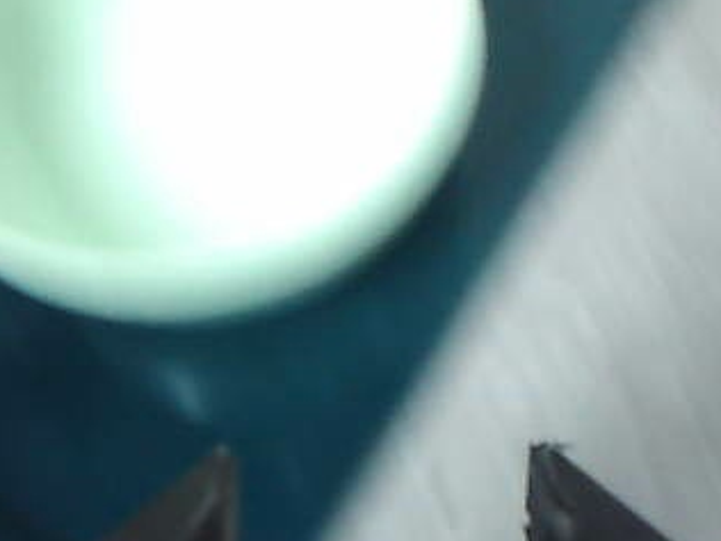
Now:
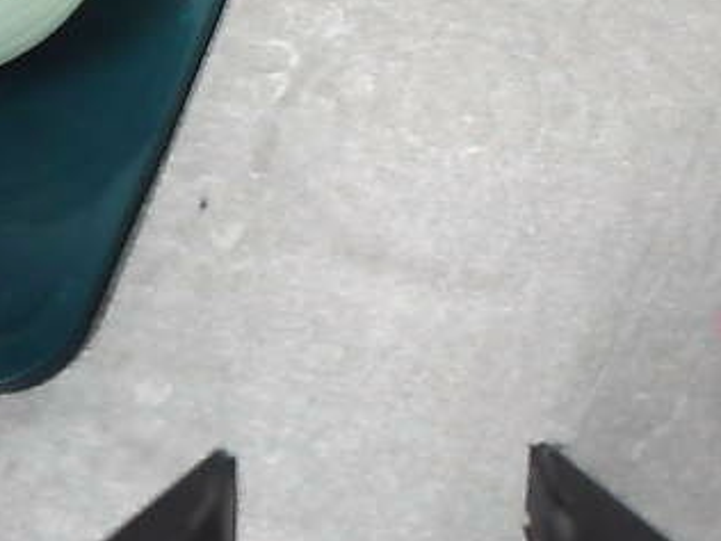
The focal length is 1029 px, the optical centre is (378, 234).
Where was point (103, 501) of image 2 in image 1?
out of view
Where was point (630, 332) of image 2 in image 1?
out of view
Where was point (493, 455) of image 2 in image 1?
out of view
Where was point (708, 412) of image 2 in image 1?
out of view
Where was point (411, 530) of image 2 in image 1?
out of view
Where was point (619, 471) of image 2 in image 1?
out of view
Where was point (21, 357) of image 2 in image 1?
out of view
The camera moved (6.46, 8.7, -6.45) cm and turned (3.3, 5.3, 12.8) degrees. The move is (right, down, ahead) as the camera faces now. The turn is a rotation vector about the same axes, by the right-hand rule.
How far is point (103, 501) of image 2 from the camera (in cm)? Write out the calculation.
Match in image 1: out of view, so can't triangulate
Depth by eye ≈ 28.1 cm
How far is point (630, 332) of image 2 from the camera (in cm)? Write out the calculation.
Match in image 1: out of view, so can't triangulate
Depth by eye ≈ 29.0 cm
